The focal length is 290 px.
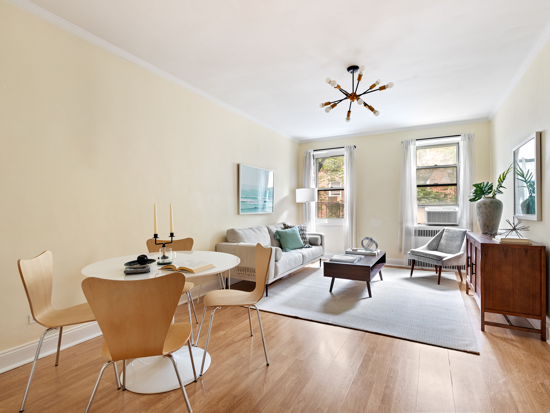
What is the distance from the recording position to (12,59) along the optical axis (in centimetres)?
223

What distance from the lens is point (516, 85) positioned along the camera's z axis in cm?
343

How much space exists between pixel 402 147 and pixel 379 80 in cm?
254

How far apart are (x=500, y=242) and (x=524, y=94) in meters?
1.76

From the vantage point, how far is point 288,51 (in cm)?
289

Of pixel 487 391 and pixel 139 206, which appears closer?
pixel 487 391

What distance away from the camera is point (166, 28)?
8.40 ft

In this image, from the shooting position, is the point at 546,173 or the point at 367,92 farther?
the point at 367,92

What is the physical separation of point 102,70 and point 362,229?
16.1ft

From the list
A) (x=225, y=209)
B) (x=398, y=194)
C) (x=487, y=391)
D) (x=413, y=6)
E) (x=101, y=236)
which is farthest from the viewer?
(x=398, y=194)

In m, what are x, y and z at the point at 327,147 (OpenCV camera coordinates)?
(1.14, -1.29, 6.33)

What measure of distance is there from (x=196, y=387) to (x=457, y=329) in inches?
92.5

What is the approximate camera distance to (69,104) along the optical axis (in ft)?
8.33

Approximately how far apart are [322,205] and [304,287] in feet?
8.73

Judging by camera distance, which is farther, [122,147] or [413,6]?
[122,147]

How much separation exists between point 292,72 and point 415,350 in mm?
3001

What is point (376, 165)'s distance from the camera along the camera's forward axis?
5.78m

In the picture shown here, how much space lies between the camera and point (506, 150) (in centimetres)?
386

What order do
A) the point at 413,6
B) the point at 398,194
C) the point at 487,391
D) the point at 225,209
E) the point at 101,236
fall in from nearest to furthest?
1. the point at 487,391
2. the point at 413,6
3. the point at 101,236
4. the point at 225,209
5. the point at 398,194

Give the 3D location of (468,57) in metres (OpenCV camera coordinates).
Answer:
(2.00, -1.53, 2.96)

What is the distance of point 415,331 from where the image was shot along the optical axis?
2666 millimetres

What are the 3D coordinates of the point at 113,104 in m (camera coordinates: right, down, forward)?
(-1.55, -0.98, 2.87)

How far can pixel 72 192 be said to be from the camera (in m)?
2.55
